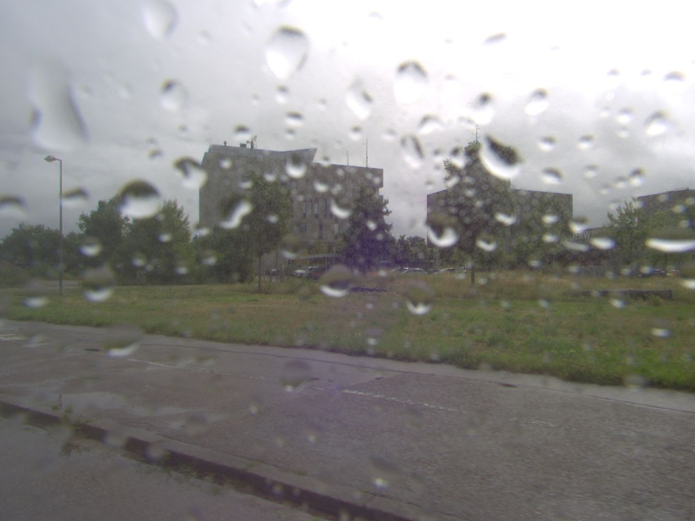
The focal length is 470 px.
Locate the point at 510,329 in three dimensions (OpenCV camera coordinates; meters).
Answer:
(3.48, 1.40, 9.82)

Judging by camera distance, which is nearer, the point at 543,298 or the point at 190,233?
the point at 543,298

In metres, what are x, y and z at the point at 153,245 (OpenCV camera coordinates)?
(-19.45, -1.43, 48.69)

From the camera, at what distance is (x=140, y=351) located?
802 cm

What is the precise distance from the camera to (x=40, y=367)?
6.94m

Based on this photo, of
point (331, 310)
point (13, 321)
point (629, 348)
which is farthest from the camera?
point (331, 310)

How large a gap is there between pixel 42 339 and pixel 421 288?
1722cm

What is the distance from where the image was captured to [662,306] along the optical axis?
16094 millimetres

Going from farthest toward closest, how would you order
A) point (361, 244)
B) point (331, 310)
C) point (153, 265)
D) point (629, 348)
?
point (153, 265), point (361, 244), point (331, 310), point (629, 348)

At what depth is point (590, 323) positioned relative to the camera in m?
11.0

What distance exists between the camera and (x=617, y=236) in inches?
1392

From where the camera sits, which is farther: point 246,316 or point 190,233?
point 190,233

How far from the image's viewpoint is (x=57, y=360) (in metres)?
7.43

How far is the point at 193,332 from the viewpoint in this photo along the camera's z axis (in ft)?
31.8

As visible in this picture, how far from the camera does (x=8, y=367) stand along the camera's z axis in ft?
22.8

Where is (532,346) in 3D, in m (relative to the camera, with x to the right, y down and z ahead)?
(3.10, 1.39, 7.72)

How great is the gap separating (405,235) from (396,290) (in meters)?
35.0

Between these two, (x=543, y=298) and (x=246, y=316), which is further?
(x=543, y=298)

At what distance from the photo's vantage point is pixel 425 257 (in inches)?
2962

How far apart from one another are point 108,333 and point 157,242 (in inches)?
1672

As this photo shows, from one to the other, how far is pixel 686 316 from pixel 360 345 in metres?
10.5

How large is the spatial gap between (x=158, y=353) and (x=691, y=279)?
27.2 meters

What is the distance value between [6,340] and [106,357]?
127 inches
